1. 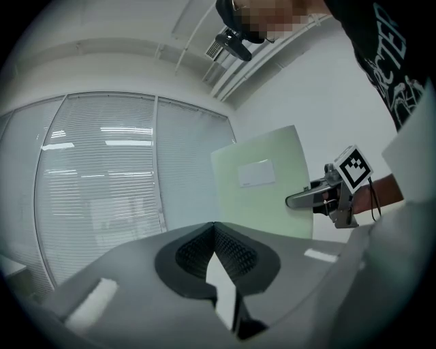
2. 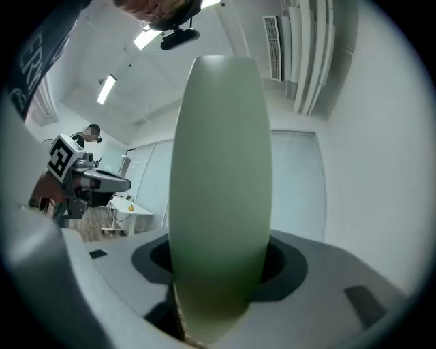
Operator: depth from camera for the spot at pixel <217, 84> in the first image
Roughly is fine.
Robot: The spot at pixel <217, 84> in the first image sits about 1304 millimetres away.
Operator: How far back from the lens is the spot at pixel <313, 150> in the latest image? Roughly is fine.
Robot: Looks like 1057 millimetres.
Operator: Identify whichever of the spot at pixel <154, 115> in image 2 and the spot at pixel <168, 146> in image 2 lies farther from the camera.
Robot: Farther: the spot at pixel <154, 115> in image 2
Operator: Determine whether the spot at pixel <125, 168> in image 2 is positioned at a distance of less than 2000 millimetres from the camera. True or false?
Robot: false
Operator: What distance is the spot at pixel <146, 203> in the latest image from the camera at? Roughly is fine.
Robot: Its depth is about 1704 millimetres.
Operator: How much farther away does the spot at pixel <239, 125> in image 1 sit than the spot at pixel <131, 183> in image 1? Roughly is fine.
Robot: Depth difference is 1082 millimetres.
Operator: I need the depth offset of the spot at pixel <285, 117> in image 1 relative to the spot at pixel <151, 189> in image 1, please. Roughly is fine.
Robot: 443 millimetres more distance.
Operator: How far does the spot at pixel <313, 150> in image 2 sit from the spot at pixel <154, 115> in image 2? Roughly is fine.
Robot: ~4047 millimetres
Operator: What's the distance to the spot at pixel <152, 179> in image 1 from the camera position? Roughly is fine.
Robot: I'd estimate 692 millimetres.
